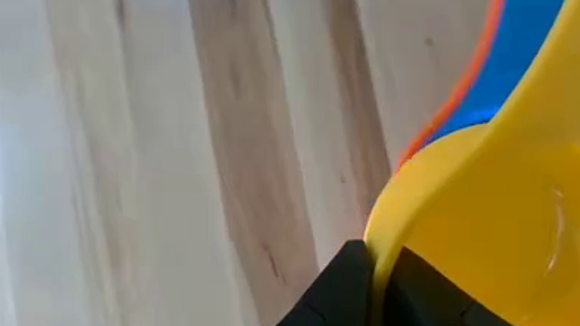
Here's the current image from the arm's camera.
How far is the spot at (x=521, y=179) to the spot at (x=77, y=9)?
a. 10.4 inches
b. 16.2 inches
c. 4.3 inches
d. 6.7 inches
a
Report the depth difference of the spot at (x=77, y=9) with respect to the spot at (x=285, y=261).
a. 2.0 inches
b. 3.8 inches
a
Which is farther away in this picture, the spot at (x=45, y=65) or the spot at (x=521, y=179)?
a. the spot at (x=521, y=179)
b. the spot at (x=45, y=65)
b
